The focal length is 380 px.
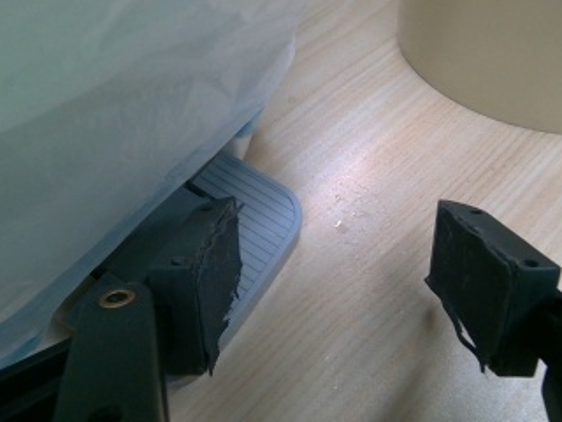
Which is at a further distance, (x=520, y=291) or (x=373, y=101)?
(x=373, y=101)

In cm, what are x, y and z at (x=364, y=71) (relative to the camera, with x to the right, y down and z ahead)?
(3.9, -6.6, 17.7)

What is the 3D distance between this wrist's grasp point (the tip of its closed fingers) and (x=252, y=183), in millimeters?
38

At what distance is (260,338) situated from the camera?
4.46 inches

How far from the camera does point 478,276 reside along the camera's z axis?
0.08 metres

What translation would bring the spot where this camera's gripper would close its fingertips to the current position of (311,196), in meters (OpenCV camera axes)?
(-0.006, -0.013, 0.028)

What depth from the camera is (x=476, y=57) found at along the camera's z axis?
140 mm

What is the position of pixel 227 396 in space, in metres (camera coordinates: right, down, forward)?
(-0.015, 0.051, 0.106)

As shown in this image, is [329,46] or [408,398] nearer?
[408,398]

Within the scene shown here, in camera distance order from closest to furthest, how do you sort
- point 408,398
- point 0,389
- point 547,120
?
point 0,389, point 408,398, point 547,120

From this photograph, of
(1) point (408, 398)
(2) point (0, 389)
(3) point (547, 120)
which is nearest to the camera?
(2) point (0, 389)

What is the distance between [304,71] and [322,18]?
46 millimetres

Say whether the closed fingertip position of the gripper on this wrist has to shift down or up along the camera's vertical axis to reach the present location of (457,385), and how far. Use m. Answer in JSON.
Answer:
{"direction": "down", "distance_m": 0.040}

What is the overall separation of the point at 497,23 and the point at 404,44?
2.10 inches

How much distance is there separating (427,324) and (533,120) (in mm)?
95

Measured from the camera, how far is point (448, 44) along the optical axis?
0.15 m

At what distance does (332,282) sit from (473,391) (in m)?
0.05

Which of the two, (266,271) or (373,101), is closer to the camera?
(266,271)

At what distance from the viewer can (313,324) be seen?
114mm

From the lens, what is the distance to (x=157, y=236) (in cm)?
11.1

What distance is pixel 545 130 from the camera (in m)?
0.14

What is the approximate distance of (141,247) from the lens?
10.8 centimetres

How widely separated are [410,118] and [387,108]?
0.037 feet

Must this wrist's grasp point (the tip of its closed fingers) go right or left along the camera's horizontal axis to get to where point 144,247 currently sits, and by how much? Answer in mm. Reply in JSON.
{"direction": "left", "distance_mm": 55}

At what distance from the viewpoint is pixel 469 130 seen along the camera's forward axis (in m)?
0.15

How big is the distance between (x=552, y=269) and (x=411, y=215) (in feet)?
0.21

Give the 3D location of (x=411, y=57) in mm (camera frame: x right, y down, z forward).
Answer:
(60, -71, 172)
